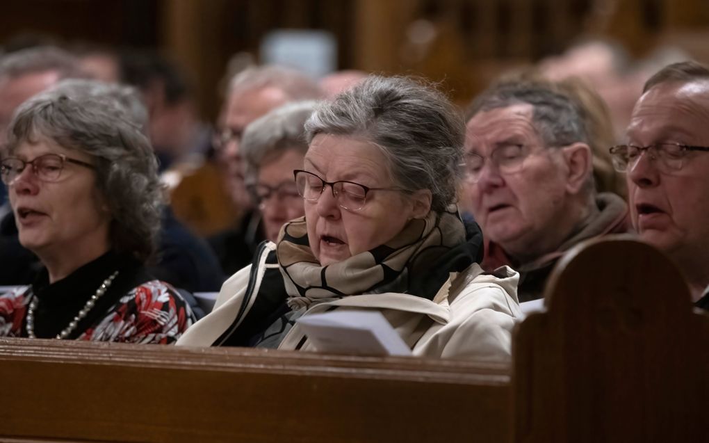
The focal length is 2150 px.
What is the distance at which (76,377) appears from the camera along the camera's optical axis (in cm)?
396

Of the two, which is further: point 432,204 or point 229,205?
point 229,205

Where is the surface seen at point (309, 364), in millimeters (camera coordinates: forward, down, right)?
(3754, 249, -78)

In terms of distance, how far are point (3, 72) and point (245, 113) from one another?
3.16 feet

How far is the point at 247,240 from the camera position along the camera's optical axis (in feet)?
26.9

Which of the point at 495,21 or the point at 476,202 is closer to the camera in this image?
the point at 476,202

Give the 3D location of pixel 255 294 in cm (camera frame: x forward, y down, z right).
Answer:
(498, 17, -23)

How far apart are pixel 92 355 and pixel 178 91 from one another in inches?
327

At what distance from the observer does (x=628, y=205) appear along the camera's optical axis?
19.2 feet

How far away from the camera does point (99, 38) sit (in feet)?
61.4

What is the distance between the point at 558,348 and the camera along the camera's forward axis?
11.0 feet

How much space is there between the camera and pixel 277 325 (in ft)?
16.1

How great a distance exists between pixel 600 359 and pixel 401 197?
132 centimetres

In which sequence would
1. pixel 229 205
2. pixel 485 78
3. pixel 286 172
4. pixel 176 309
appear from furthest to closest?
pixel 485 78 > pixel 229 205 > pixel 286 172 > pixel 176 309

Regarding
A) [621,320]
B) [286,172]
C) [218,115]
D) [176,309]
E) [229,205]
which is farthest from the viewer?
[218,115]

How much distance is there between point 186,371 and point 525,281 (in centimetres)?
205

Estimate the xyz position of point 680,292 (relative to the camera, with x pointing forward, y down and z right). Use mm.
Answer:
(3328, 110, 506)

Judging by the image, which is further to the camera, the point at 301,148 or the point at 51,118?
the point at 301,148

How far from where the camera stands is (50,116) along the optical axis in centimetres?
552

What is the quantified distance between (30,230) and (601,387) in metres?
2.46

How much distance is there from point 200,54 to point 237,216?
6.50m

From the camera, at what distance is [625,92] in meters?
11.1

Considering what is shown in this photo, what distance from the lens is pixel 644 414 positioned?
3344 mm
